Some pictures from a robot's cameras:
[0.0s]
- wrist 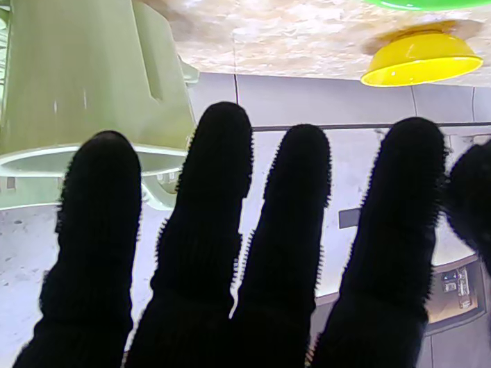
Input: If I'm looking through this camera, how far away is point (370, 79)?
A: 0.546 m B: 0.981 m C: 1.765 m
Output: A
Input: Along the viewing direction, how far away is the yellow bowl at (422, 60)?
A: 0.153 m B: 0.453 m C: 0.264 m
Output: B
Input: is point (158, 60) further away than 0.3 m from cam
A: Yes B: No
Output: B
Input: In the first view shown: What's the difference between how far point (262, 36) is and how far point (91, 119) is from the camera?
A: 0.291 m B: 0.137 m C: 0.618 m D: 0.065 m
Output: A
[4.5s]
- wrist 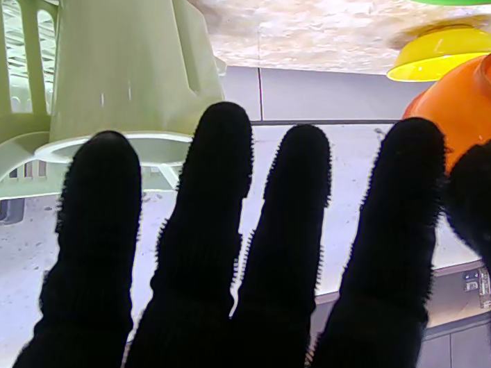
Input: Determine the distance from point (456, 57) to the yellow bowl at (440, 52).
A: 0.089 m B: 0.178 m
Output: A
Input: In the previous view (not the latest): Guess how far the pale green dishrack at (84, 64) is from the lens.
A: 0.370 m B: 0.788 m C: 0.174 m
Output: C
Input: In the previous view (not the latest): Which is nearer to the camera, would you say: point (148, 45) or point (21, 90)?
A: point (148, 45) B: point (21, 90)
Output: B
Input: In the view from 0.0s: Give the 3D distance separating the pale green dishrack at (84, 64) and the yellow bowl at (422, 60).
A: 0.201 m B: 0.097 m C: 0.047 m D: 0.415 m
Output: D
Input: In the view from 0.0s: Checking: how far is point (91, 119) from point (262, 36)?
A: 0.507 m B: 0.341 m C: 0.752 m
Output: B
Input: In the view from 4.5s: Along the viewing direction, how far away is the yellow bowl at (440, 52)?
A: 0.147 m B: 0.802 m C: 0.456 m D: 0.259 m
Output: C
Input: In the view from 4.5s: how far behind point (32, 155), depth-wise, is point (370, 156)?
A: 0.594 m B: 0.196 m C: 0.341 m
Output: A
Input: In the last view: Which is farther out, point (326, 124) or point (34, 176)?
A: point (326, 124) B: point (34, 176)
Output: A
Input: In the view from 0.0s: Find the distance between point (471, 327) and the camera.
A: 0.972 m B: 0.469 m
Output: A
